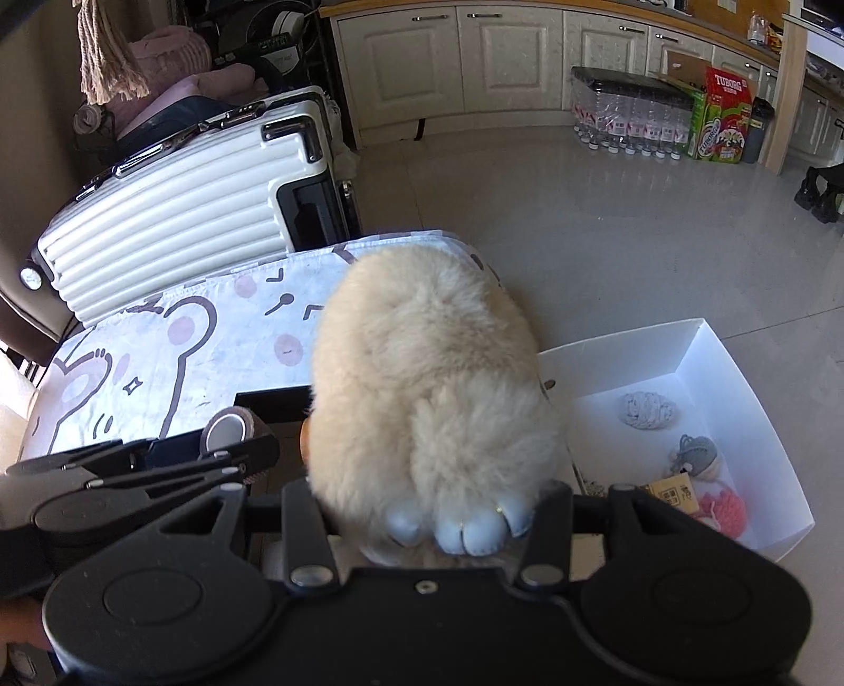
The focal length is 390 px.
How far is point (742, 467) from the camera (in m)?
0.362
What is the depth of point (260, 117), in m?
0.372
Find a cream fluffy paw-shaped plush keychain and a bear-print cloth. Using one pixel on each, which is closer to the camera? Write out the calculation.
Cream fluffy paw-shaped plush keychain: at (435, 453), depth: about 8.4 cm
Bear-print cloth: at (156, 368), depth: about 38.5 cm
Compare the depths: 8.4 < 38.5
Answer: cream fluffy paw-shaped plush keychain
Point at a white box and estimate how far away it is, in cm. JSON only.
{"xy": [681, 360], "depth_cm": 47.6}
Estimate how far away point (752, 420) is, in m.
0.346
